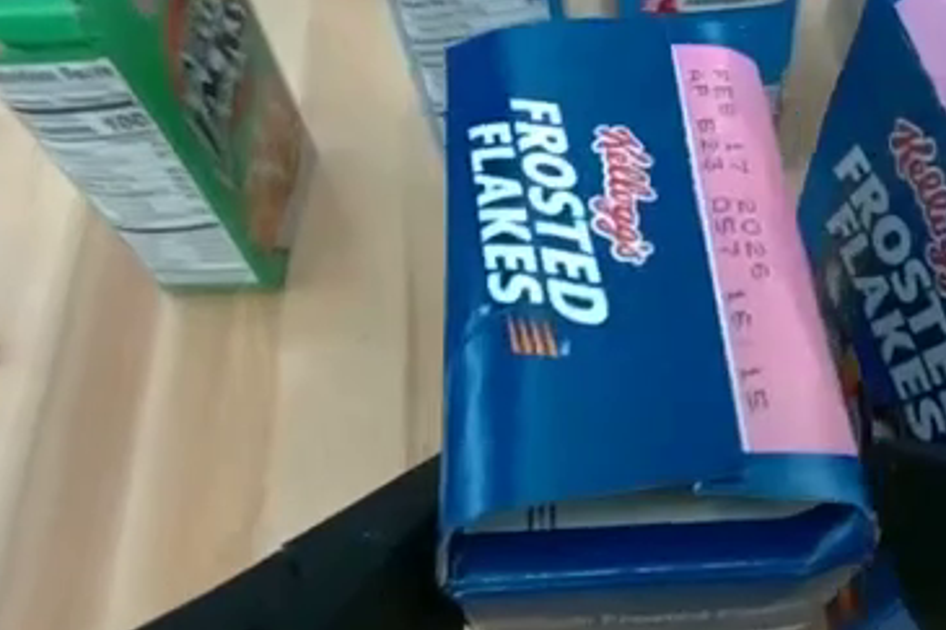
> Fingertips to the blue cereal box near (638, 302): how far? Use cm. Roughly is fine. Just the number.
4
